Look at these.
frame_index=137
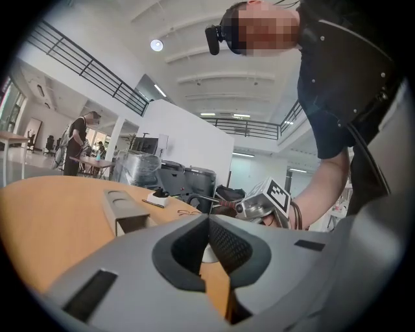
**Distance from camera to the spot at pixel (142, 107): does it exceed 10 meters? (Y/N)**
N

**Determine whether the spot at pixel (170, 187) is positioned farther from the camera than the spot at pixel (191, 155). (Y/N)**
N

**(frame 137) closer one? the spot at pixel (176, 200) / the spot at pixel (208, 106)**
the spot at pixel (176, 200)

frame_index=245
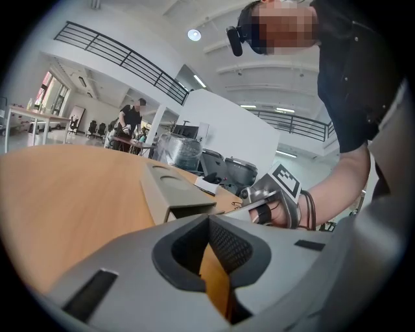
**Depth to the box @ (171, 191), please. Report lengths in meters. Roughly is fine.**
0.2 meters

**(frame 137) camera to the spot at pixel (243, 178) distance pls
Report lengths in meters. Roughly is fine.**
5.9 meters

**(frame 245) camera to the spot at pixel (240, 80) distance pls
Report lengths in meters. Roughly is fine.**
5.7 meters

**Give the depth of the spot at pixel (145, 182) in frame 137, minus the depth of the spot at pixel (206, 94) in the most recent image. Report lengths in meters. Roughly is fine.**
-2.8 meters

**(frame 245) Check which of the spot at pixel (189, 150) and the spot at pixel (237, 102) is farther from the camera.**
the spot at pixel (237, 102)

